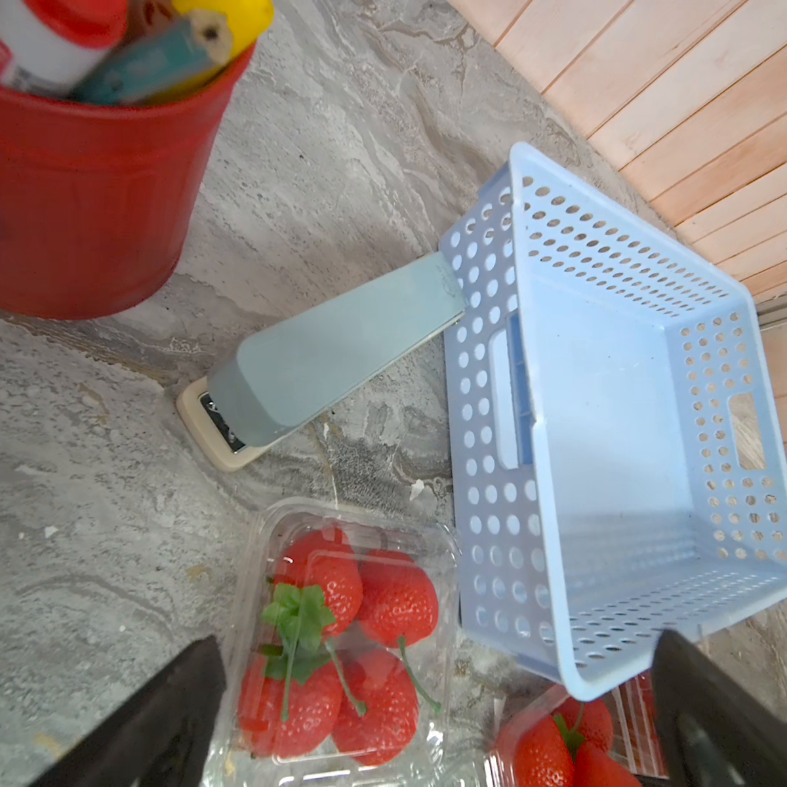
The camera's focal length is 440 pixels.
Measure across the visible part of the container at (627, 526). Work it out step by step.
Physical size ≈ 25.1 cm
Opposite edges: (608, 199), (639, 673)
Size in the image = √((639 - 608)² + (673 - 199)²) = 475 px
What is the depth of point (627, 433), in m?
0.391
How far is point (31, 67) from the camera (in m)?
0.075
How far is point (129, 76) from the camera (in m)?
0.082
